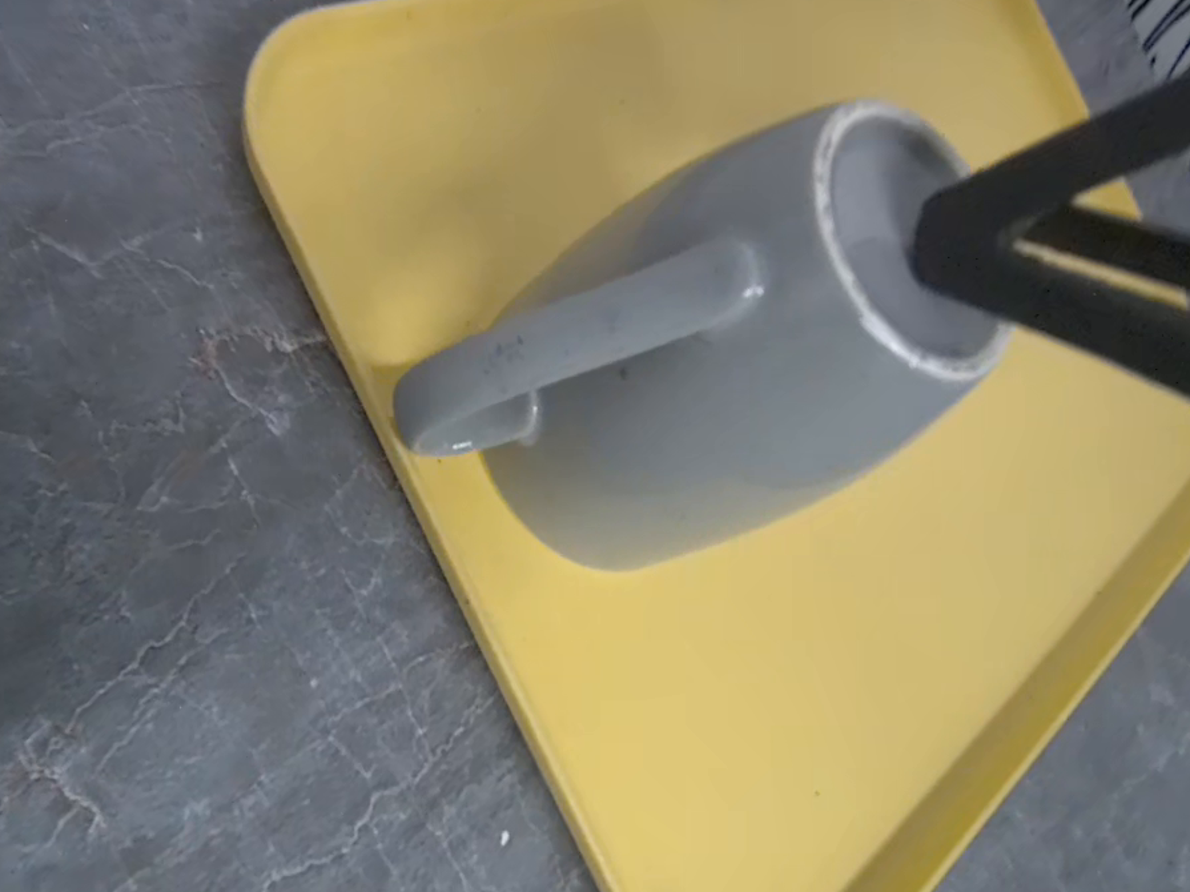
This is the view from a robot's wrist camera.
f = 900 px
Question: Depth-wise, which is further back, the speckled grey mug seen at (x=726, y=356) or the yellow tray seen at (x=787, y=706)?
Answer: the yellow tray

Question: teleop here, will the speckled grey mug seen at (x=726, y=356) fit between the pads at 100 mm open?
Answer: yes

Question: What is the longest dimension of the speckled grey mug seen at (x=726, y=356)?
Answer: 106 mm

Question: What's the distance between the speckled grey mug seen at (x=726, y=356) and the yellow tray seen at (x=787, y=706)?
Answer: 127 mm

